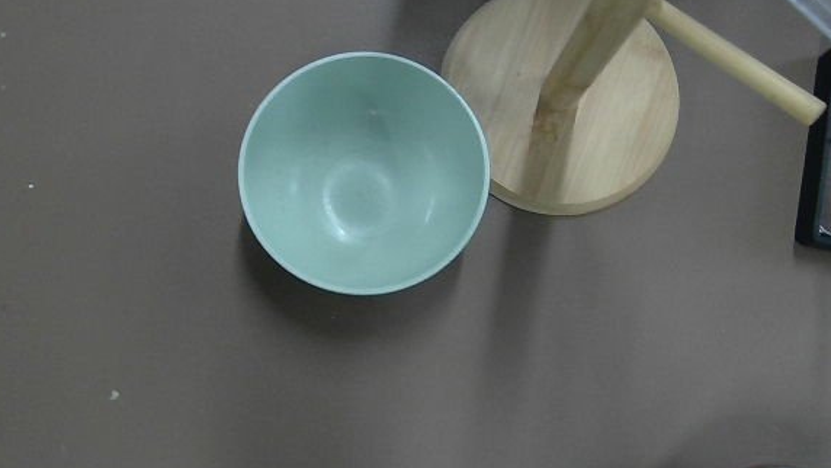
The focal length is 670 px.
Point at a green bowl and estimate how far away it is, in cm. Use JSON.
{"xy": [363, 153], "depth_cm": 40.6}
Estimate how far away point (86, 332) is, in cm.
40.0
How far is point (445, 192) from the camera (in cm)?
38.9
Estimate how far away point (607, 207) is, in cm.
42.0
